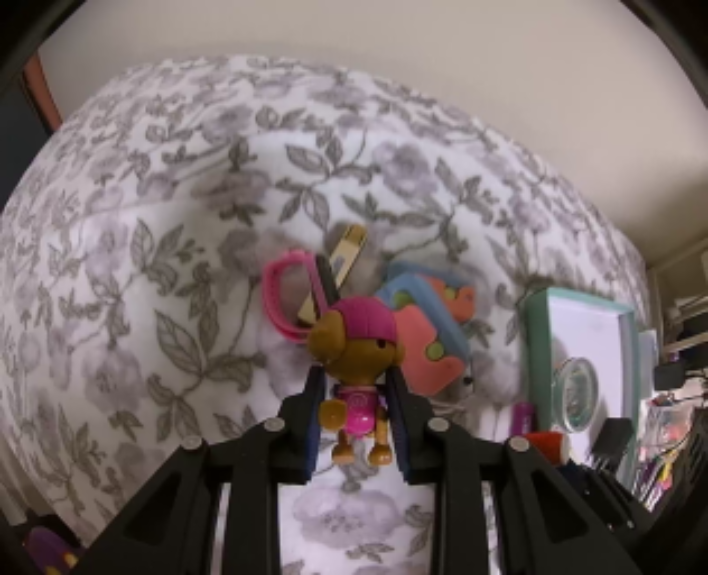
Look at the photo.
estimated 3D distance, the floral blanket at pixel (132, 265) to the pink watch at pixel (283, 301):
140 mm
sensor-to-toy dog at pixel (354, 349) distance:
107 mm
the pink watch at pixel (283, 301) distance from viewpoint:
186 mm
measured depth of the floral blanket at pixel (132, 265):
171 mm
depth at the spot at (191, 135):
218 mm
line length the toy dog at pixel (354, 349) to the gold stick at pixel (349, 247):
96 mm
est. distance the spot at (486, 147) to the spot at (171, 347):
398 mm
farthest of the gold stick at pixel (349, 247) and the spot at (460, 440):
the gold stick at pixel (349, 247)
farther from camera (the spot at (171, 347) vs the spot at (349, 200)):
the spot at (349, 200)
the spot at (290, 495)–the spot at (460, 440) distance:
143 mm
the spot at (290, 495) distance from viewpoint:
148 mm
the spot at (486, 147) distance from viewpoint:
276 mm
